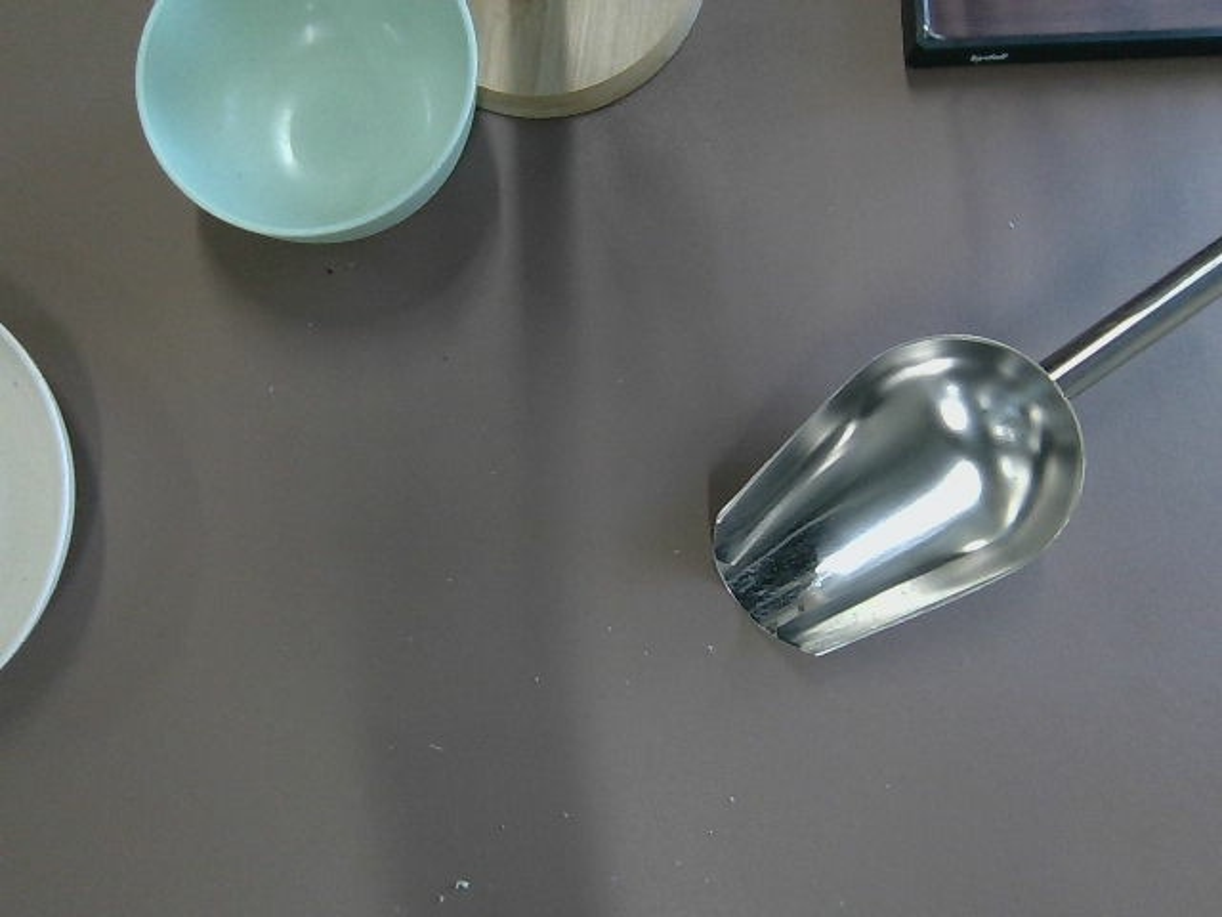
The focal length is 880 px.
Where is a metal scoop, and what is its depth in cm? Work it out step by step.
Location: (930, 478)
Opposite edges: (937, 336), (1038, 553)
Apparent size = sqrt((1038 - 937)**2 + (553 - 336)**2) = 239 px
Real size ~ 9.2 cm
Depth = focal length * real size / apparent size = 880 * 9.2 / 239 = 33.9 cm
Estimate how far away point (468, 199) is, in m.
0.391
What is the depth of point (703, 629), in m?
0.374
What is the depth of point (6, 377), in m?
0.376
